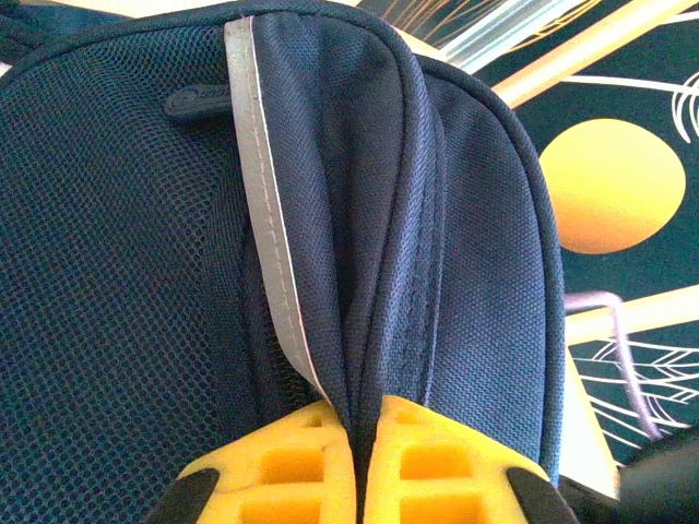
The camera's distance to the backpack @ <459, 273> comes out to 11 centimeters.
The spot at <638, 121> sits 54 centimeters from the camera.
Looking through the camera, the spot at <137, 483> is about 10 centimeters away.
Measured from the camera, the farther of the spot at <180, 106> and the spot at <336, 333> is the spot at <180, 106>.
The depth of the spot at <525, 481> is 6 centimeters.
The spot at <379, 239> lies at roughly 9 centimeters from the camera.
